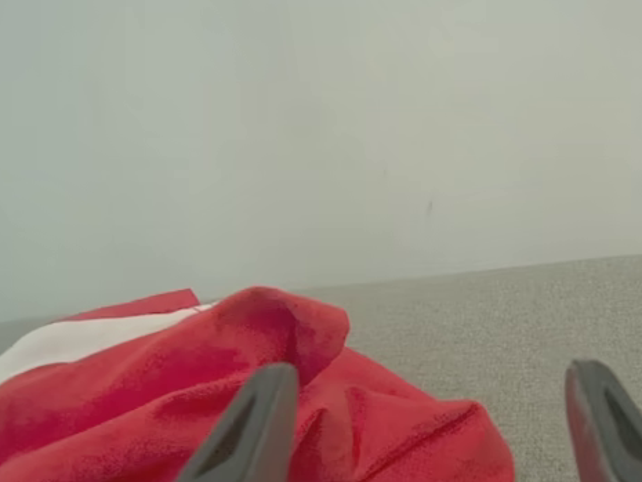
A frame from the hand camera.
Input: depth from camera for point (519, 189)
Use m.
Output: 0.556
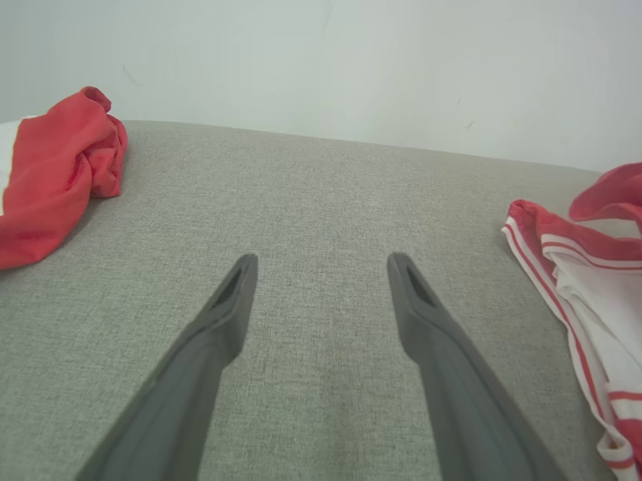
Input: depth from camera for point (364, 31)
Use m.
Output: 0.497
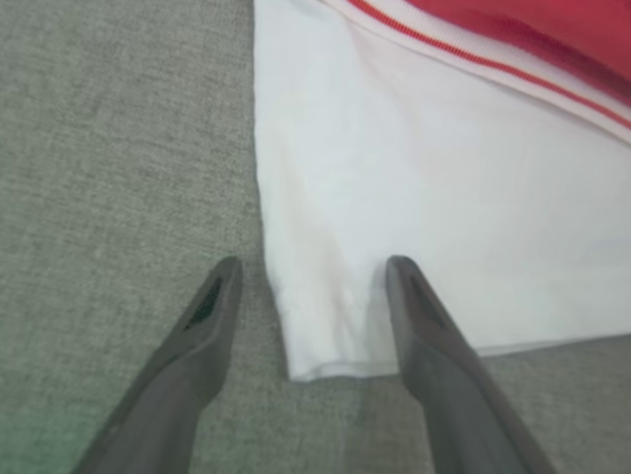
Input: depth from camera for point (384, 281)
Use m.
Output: 0.107
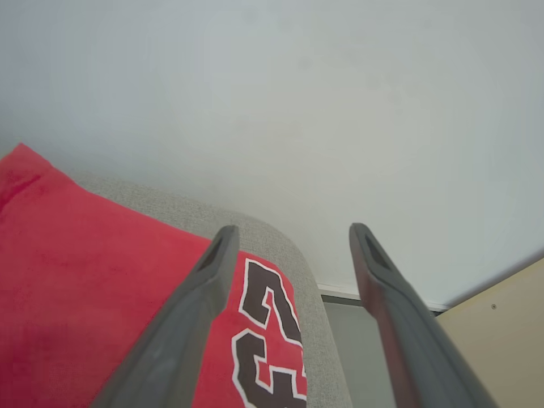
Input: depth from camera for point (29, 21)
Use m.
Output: 0.256
